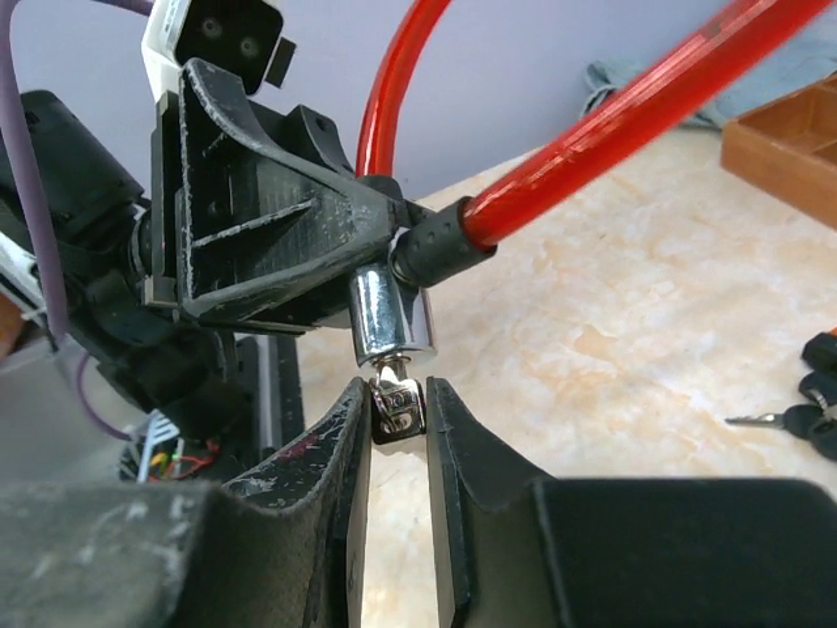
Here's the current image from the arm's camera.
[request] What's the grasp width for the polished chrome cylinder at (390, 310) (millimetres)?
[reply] 23 millimetres or so.
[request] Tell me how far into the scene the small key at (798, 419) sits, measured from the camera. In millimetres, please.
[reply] 301 millimetres or so.
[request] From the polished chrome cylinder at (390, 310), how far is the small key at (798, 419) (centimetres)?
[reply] Somewhere around 28.9 centimetres.
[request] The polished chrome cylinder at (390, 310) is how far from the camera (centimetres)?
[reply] It's 14.2 centimetres away.
